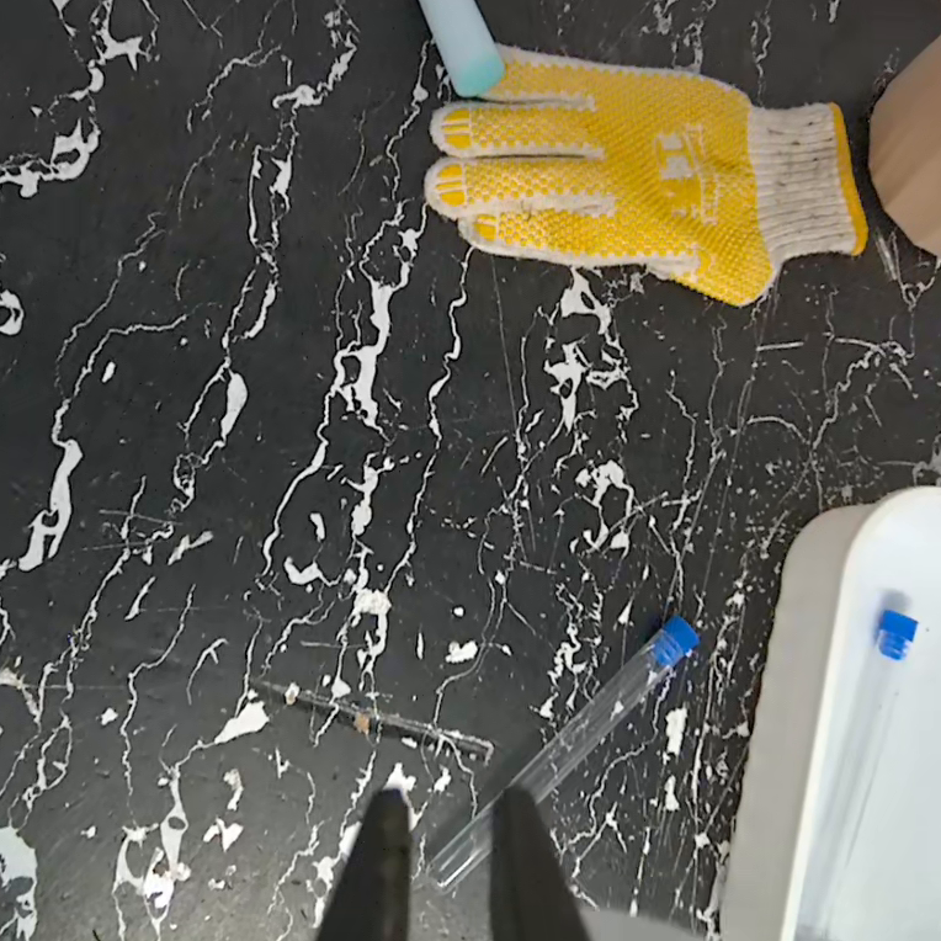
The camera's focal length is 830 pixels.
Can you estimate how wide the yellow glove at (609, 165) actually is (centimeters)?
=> The real width of the yellow glove at (609, 165) is roughly 10.2 centimetres.
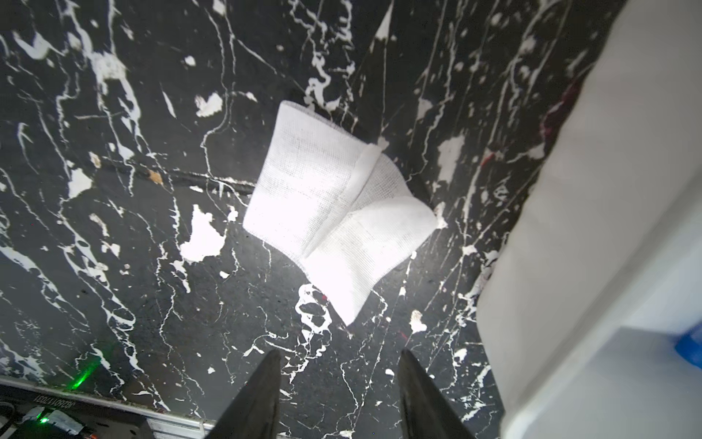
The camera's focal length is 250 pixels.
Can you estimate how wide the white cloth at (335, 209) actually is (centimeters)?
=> The real width of the white cloth at (335, 209) is roughly 8.8 centimetres.
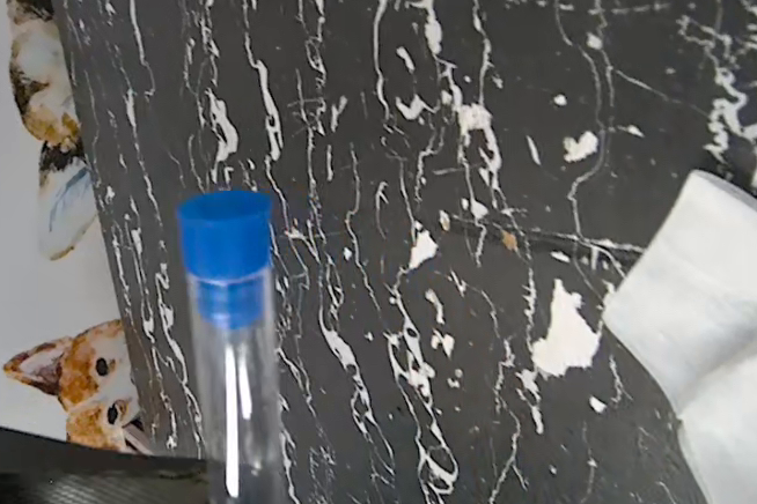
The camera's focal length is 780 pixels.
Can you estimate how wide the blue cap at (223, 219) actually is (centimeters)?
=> The real width of the blue cap at (223, 219) is roughly 1.5 centimetres.
